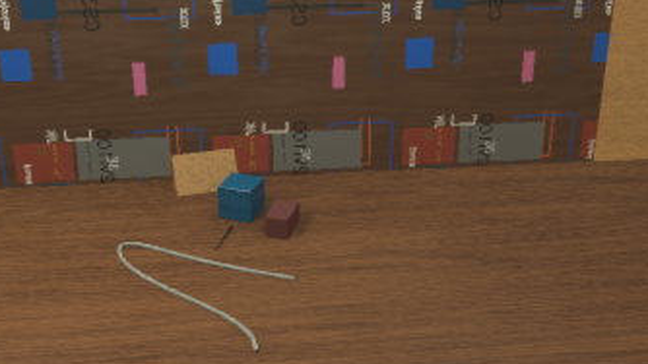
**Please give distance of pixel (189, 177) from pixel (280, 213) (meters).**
0.176

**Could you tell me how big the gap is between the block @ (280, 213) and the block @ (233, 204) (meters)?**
0.025

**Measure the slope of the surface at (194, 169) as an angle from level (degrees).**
53

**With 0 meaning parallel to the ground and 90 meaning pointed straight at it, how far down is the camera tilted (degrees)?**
26

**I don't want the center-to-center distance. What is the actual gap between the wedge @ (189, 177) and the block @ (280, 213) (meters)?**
0.102

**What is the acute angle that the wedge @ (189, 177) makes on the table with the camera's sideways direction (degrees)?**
18

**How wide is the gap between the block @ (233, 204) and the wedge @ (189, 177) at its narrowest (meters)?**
0.041

